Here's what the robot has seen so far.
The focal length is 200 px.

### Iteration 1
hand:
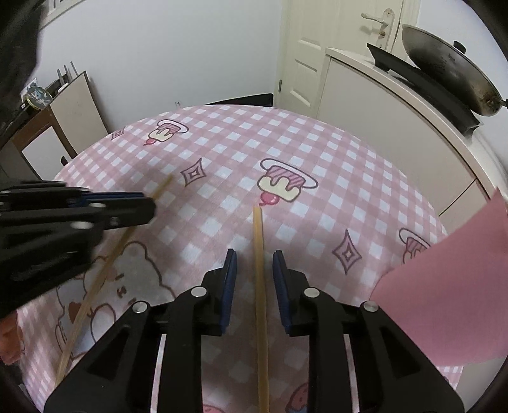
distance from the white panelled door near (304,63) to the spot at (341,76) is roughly 36.5 inches

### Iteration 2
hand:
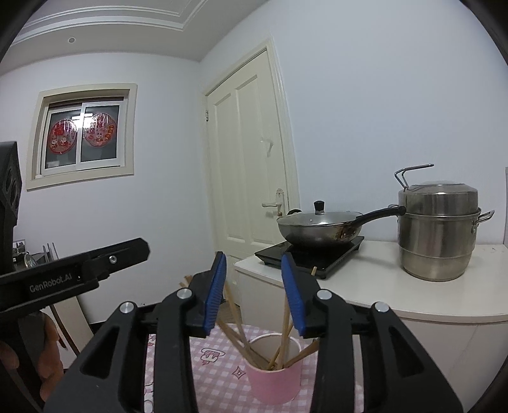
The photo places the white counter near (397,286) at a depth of 14.0 inches.
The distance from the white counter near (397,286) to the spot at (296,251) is 14.0 inches.
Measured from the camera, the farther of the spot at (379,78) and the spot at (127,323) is the spot at (379,78).
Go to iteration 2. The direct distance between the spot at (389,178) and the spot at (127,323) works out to 34.3 inches.
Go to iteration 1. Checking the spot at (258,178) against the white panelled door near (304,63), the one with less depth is the spot at (258,178).
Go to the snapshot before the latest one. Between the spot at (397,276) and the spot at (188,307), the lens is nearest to the spot at (188,307).
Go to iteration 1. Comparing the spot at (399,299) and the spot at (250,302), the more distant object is the spot at (250,302).
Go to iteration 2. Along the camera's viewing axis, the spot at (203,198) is 69.1 inches out.
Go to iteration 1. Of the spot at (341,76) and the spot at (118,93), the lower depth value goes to the spot at (341,76).
